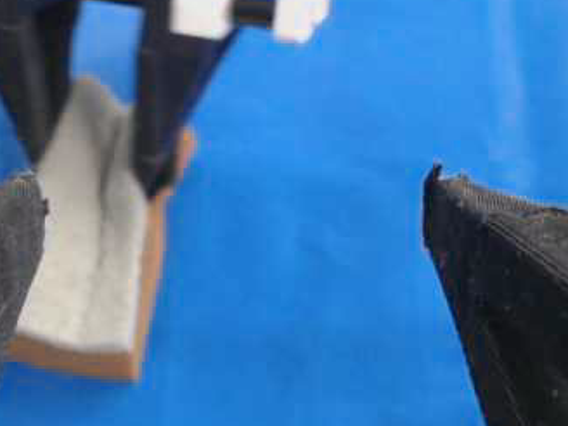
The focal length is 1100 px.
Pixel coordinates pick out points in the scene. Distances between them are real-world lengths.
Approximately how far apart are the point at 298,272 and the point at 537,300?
27.8 cm

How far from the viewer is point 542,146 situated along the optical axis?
1.388 feet

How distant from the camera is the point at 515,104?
1.419 feet

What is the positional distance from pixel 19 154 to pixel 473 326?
0.305 meters

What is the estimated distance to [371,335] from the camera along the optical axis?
0.388m

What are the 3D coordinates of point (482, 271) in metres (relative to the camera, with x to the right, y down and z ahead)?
(0.025, 0.007, 0.141)

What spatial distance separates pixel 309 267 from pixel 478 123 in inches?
3.53

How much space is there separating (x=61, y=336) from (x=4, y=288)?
0.213 meters

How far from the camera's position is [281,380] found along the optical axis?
0.380 meters

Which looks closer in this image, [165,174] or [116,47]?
[165,174]

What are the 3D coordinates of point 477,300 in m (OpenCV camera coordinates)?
(0.025, 0.011, 0.145)

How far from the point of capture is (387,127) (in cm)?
42.7

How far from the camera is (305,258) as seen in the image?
0.401 metres

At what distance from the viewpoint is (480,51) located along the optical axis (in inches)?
17.48

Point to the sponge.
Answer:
(97, 246)

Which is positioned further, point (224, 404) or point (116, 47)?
point (116, 47)

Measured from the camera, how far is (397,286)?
1.300 feet
